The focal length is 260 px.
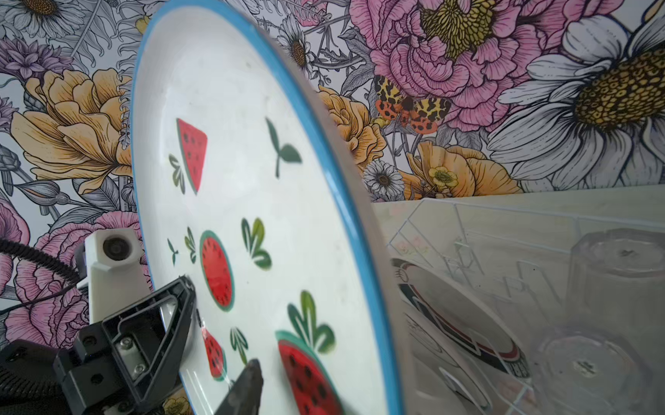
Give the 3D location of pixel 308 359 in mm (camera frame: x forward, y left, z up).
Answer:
(84, 8, -49)

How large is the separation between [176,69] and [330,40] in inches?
19.93

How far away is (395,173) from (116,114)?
667 mm

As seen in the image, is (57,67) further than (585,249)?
Yes

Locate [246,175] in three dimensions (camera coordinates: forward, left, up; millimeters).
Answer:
(93, 32, 11)

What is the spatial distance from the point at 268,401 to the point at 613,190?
0.53 metres

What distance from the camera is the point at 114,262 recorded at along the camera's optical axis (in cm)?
20.2

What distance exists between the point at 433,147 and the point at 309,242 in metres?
0.56

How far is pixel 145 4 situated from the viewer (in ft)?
1.95

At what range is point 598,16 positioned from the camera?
0.33 metres

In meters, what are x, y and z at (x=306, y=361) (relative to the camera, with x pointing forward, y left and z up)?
(0.085, 0.009, -0.050)

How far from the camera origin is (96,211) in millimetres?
518

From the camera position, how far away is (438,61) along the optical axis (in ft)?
1.49

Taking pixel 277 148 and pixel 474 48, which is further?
pixel 474 48

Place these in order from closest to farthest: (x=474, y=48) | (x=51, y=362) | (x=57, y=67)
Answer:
(x=51, y=362)
(x=474, y=48)
(x=57, y=67)

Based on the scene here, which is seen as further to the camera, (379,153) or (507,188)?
(379,153)

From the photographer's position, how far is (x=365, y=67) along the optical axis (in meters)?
0.54

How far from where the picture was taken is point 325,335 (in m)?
0.08

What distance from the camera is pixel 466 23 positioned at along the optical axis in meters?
0.40

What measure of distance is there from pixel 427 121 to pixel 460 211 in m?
0.18

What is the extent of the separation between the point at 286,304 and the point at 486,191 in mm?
588

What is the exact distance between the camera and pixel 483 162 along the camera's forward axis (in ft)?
1.74

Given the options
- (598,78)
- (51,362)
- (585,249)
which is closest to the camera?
(51,362)
